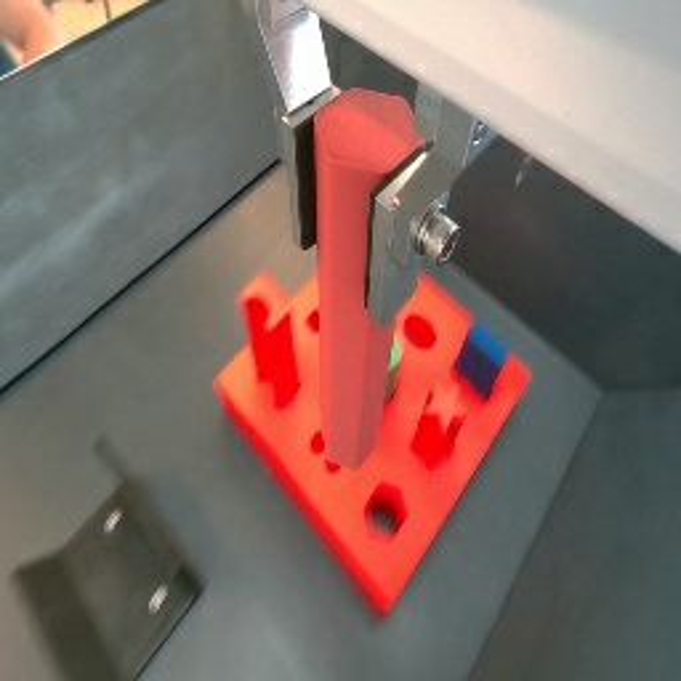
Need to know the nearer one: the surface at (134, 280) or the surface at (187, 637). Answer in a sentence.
Of the surface at (134, 280) and the surface at (187, 637), the one in front from the camera's view is the surface at (187, 637).
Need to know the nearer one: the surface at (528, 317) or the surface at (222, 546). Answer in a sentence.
Of the surface at (528, 317) and the surface at (222, 546), the one in front from the camera's view is the surface at (222, 546).
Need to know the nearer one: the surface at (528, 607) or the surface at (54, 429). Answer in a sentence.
Of the surface at (528, 607) and the surface at (54, 429), the one in front from the camera's view is the surface at (528, 607).
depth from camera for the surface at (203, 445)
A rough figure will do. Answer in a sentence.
The camera is separated from the surface at (203, 445) by 44 cm.
